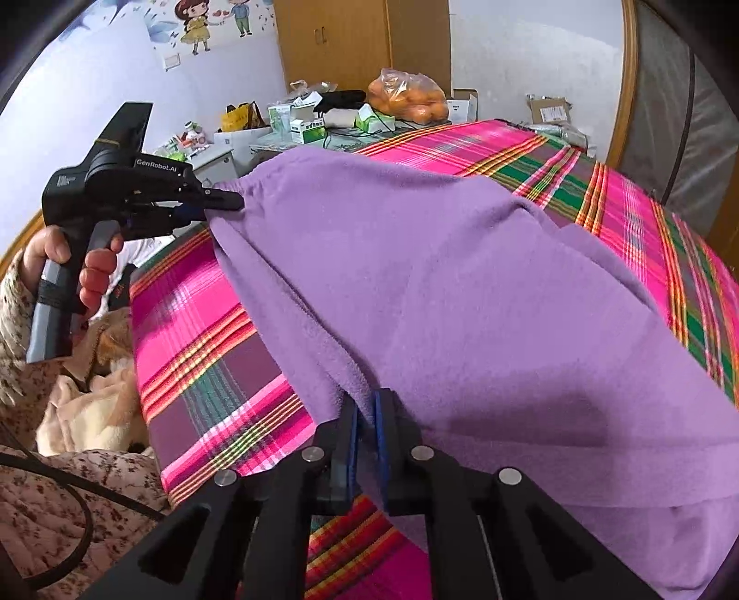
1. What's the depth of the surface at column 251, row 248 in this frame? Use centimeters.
Approx. 19.4 cm
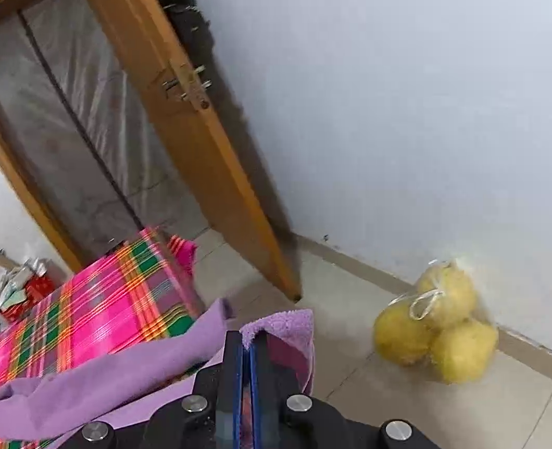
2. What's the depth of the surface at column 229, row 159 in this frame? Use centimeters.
Approx. 98.3 cm
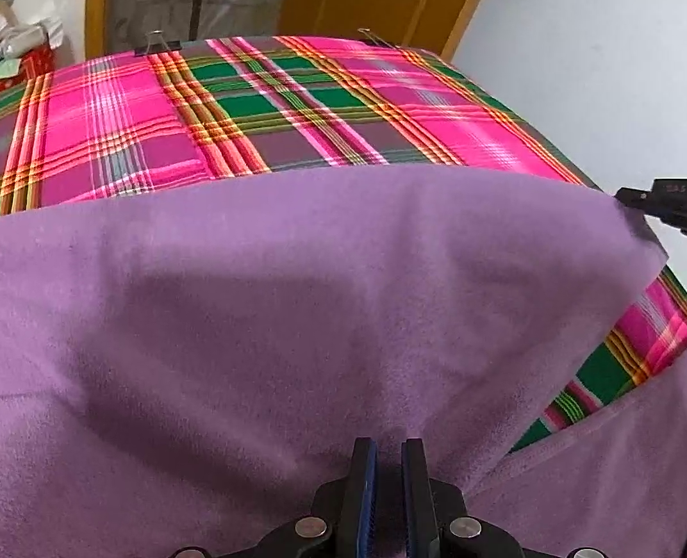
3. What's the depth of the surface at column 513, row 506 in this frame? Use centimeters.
Approx. 11.4 cm
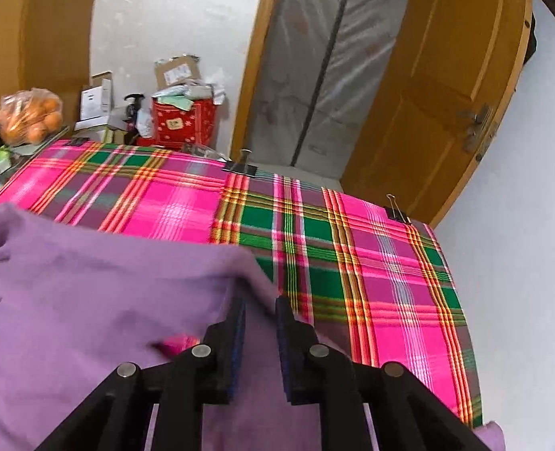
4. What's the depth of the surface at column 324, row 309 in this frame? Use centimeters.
Approx. 22.3 cm
